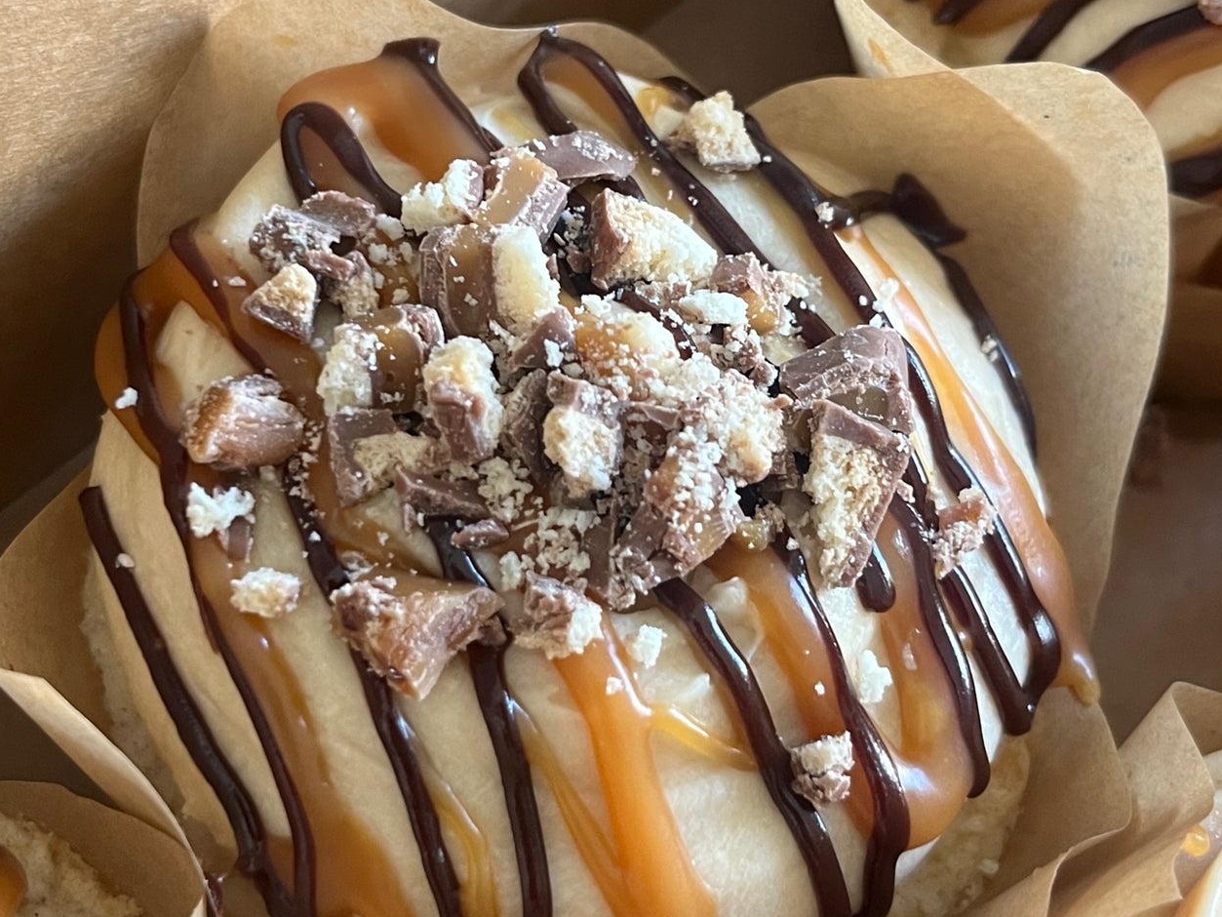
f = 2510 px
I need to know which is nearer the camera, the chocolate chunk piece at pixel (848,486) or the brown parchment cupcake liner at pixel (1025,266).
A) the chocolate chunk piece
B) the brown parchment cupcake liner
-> A
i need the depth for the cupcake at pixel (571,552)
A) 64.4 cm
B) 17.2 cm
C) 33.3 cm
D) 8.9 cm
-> B
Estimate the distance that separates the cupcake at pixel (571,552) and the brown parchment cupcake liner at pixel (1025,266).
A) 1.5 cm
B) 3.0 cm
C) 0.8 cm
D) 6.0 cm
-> D
